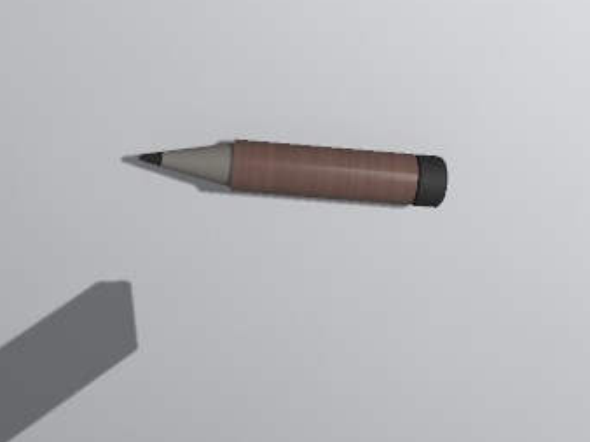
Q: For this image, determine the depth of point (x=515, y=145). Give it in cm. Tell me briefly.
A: Close to 22.9 cm.
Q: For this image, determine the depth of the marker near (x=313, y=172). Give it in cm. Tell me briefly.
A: Close to 21.2 cm.
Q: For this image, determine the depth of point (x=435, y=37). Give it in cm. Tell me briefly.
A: Close to 21.1 cm.
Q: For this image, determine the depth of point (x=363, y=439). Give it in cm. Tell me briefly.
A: Close to 28.2 cm.
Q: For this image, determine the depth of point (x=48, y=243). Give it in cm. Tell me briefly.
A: Close to 23.6 cm.
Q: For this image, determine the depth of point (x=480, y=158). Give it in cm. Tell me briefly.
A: Close to 23.0 cm.
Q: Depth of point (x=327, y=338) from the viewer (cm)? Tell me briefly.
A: About 26.0 cm from the camera.
